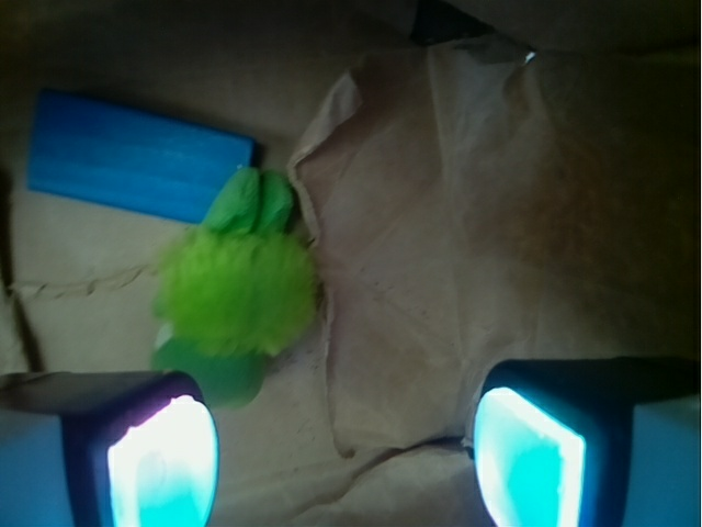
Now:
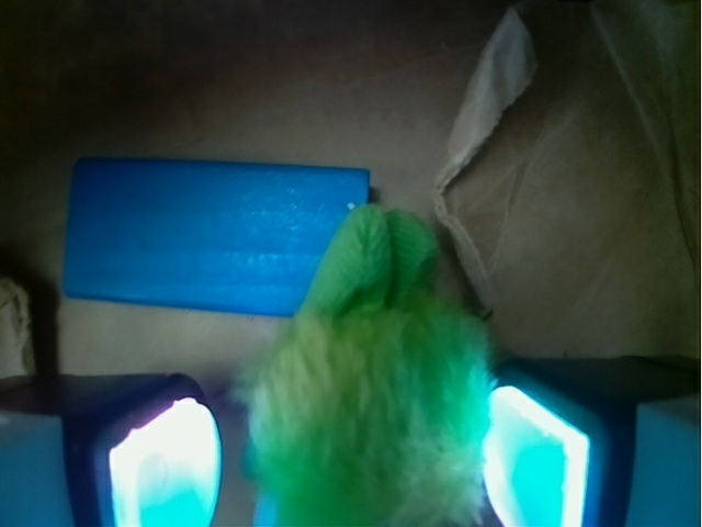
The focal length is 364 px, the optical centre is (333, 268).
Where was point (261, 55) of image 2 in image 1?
[190, 25]
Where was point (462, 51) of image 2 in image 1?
[337, 58]
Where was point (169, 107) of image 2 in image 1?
[112, 50]
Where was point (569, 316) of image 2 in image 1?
[363, 248]
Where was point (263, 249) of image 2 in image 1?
[177, 178]
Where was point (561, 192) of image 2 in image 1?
[374, 173]
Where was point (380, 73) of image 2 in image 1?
[276, 61]
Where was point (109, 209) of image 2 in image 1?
[65, 130]
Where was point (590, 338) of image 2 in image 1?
[374, 263]
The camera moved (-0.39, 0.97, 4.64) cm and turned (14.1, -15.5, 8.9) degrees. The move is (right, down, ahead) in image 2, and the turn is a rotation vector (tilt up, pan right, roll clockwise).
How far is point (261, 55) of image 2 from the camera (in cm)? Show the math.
Match in image 1: (190, 25)
Lens distortion: too large to triangulate
Depth by eye ≈ 8.3 cm
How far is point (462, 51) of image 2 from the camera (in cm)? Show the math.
Match in image 1: (337, 58)
Lens distortion: too large to triangulate
Depth by eye ≈ 8.2 cm
